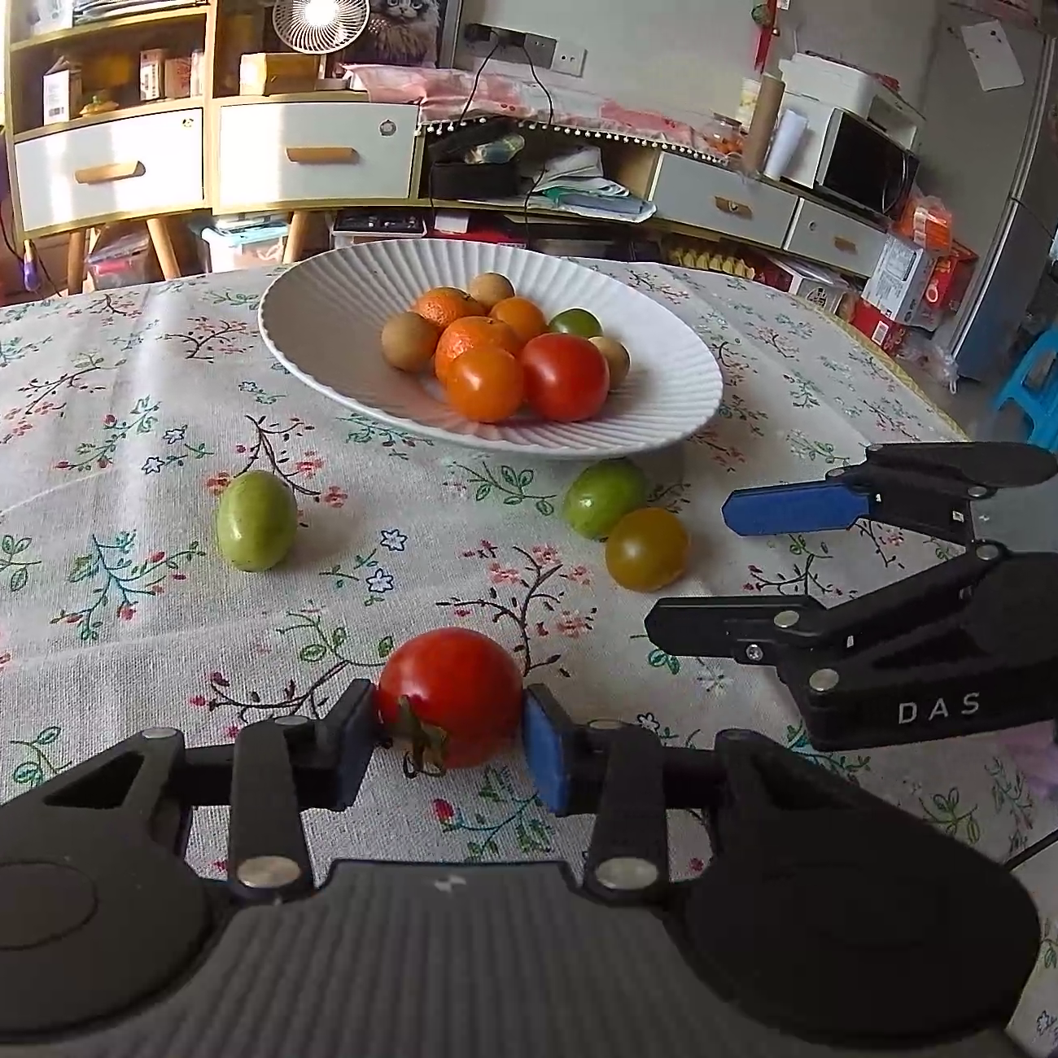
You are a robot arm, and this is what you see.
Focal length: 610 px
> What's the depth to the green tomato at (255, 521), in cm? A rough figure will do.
18
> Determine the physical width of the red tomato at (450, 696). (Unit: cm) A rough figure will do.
3
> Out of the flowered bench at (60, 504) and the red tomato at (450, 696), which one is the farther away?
flowered bench
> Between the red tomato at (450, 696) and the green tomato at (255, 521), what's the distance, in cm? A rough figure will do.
9
